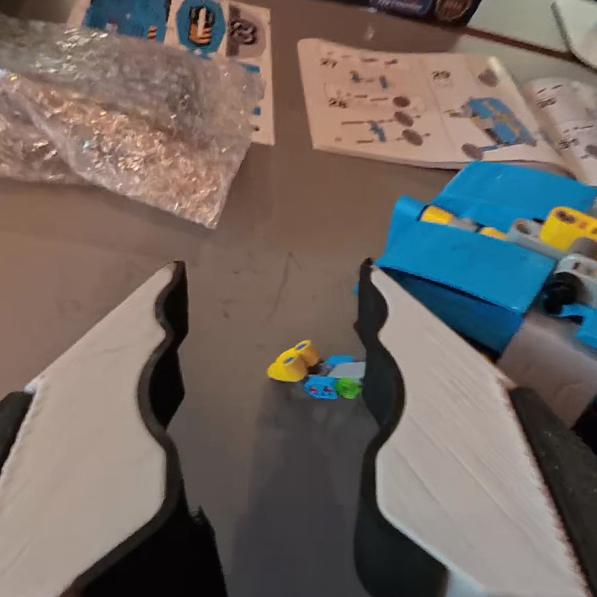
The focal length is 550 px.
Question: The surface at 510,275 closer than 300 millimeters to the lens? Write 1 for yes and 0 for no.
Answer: 1

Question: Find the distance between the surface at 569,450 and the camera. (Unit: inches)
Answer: 3.2 inches.

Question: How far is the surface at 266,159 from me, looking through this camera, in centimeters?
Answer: 31.2 centimeters.

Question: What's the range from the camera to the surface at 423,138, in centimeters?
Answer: 36.0 centimeters.

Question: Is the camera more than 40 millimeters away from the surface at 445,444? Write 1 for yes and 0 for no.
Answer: 1

